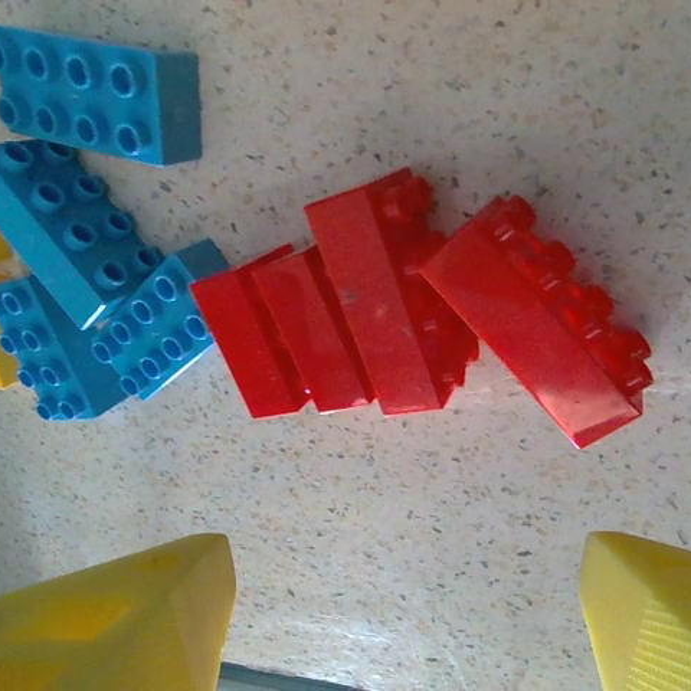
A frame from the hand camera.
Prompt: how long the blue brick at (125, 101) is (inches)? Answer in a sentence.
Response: The physical length of the blue brick at (125, 101) comes to roughly 2.5 inches.

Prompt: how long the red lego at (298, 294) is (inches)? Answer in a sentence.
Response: The physical length of the red lego at (298, 294) comes to roughly 1.8 inches.

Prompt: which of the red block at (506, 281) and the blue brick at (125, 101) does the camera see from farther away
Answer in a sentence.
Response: Comparing the red block at (506, 281) with the blue brick at (125, 101), the object at greater depth is the blue brick.

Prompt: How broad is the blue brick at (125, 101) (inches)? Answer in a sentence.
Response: In reality, the blue brick at (125, 101) is 1.2 inches wide.

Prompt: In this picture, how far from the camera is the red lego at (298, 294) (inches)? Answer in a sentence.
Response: In camera coordinates, the red lego at (298, 294) has a depth of 6.2 inches.

